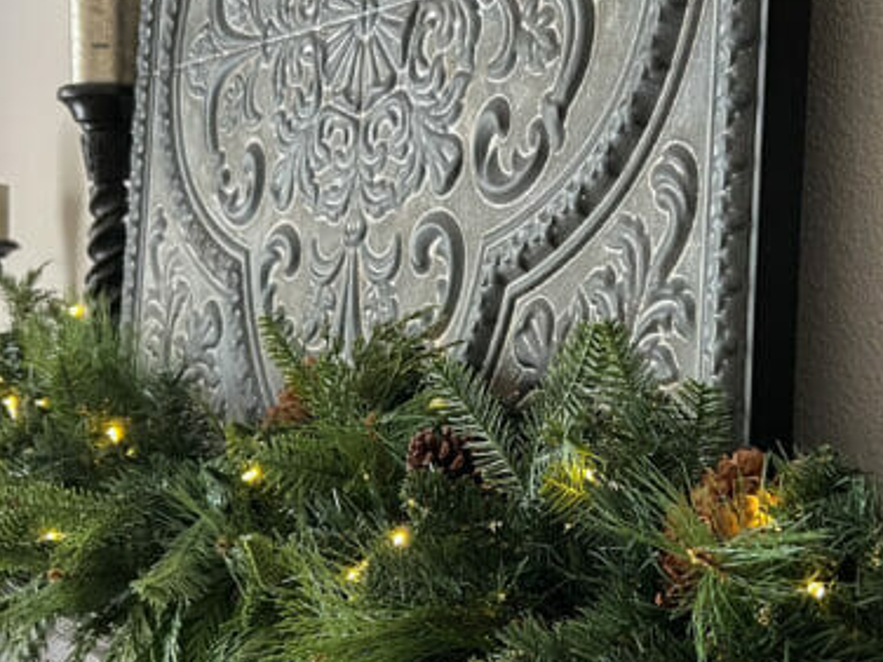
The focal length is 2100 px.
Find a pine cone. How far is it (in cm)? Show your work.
Pixel: (722, 517)
Endpoints: (661, 606), (759, 451)
Size in pixels = sqrt((759 - 661)^2 + (606 - 451)^2) = 183 px
True size ≈ 7.3 cm
Depth = focal length * true size / size in pixels = 2100 * 7.3 / 183 = 83.8 cm
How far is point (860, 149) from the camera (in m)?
0.99
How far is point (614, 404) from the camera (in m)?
0.92
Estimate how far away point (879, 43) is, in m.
0.99
